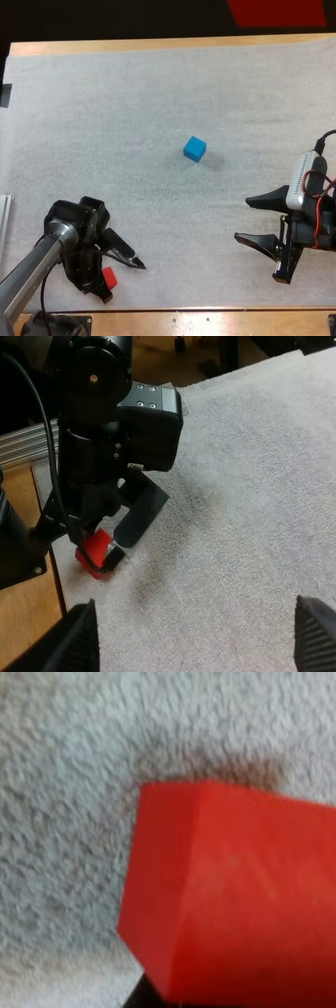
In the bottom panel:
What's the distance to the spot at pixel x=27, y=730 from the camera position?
8.6 cm
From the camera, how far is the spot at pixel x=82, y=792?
9.6 cm
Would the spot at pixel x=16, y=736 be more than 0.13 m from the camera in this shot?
no
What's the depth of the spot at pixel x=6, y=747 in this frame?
8.7 cm
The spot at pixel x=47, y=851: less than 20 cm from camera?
yes
